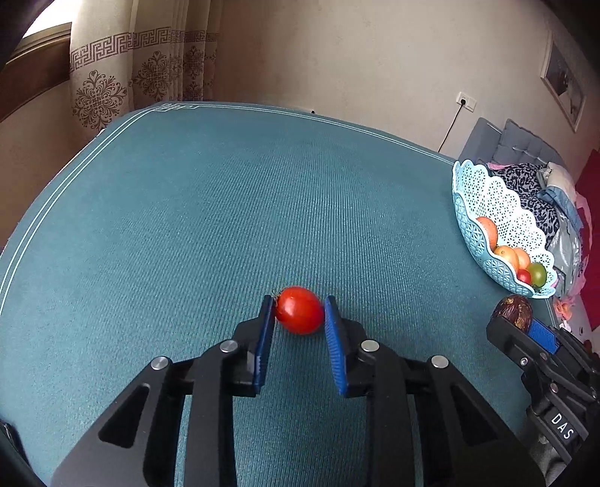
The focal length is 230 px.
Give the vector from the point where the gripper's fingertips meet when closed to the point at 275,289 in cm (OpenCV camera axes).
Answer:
(-1.4, -0.6, 1.9)

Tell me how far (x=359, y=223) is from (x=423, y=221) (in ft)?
0.302

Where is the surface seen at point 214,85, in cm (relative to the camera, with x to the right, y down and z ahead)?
(-47.4, -91.9, 102.5)

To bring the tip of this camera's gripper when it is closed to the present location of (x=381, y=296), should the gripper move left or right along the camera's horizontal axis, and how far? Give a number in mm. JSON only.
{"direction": "right", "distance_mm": 64}

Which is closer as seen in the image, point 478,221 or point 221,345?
point 221,345

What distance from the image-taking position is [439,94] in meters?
1.015

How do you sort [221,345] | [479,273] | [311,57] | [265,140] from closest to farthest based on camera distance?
[221,345] < [479,273] < [265,140] < [311,57]

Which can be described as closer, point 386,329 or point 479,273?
point 386,329

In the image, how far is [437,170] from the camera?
0.352m

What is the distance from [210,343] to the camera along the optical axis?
11.8 cm

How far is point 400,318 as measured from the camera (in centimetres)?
15.4

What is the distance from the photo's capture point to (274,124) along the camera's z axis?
315mm

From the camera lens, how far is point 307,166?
250 millimetres

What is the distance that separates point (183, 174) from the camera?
0.657 feet

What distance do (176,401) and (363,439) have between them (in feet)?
0.353

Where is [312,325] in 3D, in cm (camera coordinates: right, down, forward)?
(0.8, 4.3, 11.8)

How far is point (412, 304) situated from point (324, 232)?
0.307 feet

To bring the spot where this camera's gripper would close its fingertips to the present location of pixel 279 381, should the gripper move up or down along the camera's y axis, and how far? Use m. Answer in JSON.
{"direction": "down", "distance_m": 0.042}

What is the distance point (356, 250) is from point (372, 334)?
71 mm

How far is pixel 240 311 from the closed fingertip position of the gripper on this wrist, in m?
0.035

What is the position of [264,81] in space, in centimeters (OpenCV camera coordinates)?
(-18.4, -91.7, 104.2)

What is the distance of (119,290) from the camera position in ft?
0.392

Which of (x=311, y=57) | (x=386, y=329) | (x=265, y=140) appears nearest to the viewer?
(x=386, y=329)

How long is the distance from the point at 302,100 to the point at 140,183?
124.5 centimetres

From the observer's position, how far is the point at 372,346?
0.256ft

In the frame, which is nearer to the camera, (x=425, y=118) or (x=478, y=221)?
(x=478, y=221)

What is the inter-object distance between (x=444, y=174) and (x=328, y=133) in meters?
0.229
